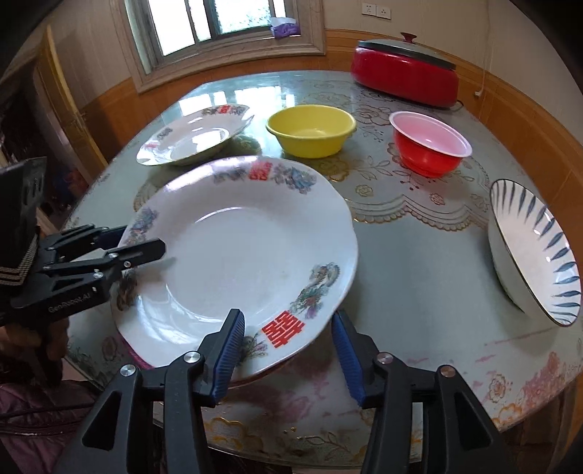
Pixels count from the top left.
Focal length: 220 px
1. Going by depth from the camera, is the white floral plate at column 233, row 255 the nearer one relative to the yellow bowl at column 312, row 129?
yep
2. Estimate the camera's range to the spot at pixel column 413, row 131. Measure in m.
0.25 m from the camera.
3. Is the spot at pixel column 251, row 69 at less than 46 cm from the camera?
nope
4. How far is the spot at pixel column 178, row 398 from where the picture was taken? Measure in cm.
It's 5 cm away.
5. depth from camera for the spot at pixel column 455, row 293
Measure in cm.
I'd estimate 16 cm.
